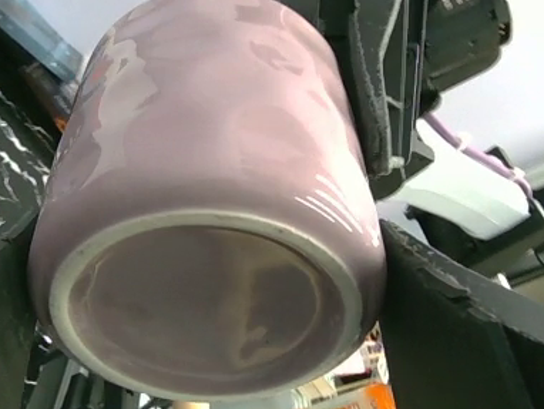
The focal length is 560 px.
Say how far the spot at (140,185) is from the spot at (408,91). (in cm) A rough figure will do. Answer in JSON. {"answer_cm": 15}
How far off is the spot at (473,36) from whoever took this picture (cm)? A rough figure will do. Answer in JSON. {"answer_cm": 29}
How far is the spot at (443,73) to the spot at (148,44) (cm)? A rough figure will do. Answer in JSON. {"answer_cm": 22}
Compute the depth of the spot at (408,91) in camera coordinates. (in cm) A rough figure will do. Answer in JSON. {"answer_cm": 22}
